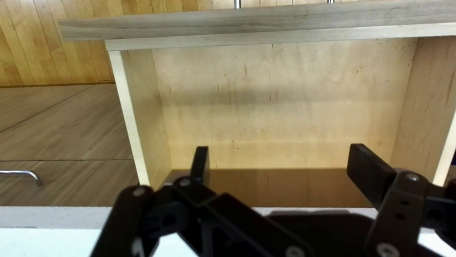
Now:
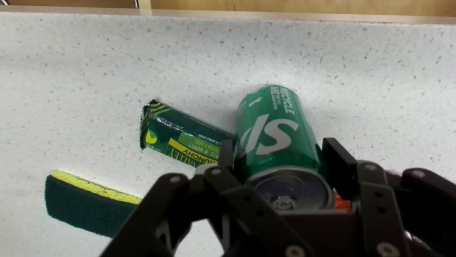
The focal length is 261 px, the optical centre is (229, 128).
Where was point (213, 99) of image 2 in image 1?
out of view
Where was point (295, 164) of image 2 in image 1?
out of view
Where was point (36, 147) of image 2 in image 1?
out of view
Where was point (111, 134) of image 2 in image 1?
out of view
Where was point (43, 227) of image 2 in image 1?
out of view
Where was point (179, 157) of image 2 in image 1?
out of view
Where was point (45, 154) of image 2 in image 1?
out of view
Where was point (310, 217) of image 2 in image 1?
on the gripper
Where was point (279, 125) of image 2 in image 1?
out of view
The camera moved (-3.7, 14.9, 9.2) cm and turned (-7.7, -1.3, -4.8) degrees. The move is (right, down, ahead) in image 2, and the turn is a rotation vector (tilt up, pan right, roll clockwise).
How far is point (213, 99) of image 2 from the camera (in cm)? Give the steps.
Same point in image 1: out of view, so can't triangulate
Estimated depth ≈ 23.3 cm
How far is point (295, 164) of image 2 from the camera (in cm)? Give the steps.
Same point in image 1: out of view, so can't triangulate
Estimated depth ≈ 13.6 cm
